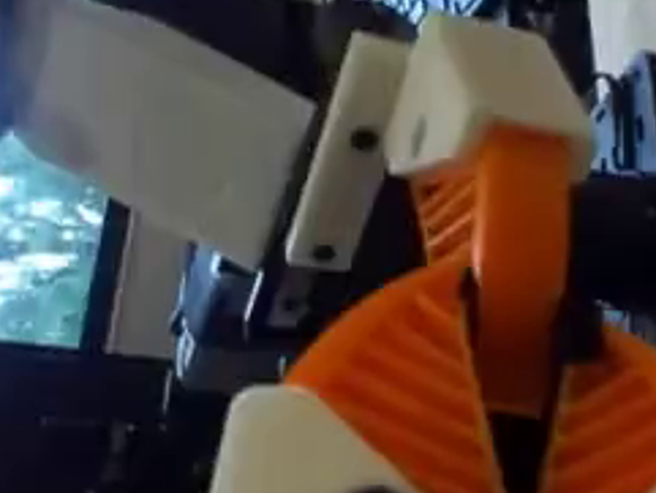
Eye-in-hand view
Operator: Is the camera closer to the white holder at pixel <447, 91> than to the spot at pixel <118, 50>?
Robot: yes
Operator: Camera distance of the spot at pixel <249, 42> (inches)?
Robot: ~14.3 inches
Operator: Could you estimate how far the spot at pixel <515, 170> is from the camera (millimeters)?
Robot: ~197 millimeters
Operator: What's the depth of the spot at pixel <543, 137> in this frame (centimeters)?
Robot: ~19.2 centimeters
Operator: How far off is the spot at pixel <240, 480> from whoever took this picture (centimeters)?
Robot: ~15.2 centimeters
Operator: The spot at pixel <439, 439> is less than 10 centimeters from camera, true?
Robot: no
